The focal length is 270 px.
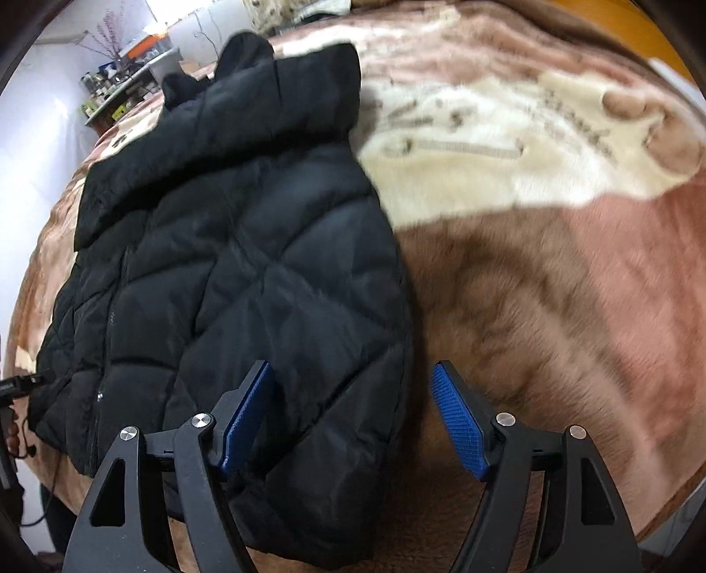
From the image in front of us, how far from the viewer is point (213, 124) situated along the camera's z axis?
0.22m

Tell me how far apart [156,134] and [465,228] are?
373 mm

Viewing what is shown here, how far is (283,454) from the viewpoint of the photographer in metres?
0.10

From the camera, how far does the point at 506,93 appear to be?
9.27 inches

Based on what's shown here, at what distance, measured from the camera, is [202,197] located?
22.1cm

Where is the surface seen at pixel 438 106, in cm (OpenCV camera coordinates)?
(10.2, -22.2, 24.9)

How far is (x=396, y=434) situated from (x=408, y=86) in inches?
15.32

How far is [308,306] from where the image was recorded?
0.13 m

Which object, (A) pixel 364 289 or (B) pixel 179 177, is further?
(B) pixel 179 177

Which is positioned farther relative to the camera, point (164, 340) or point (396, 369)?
point (164, 340)

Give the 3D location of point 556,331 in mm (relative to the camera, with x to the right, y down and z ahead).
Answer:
(127, 22, 132)

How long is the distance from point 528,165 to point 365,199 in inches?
6.62

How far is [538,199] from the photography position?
0.578 feet

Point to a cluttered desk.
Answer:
(128, 84)

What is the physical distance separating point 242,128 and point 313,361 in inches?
9.26

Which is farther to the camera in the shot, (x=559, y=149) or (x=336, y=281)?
(x=559, y=149)

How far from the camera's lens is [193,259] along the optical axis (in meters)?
0.18

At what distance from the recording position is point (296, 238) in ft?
0.53
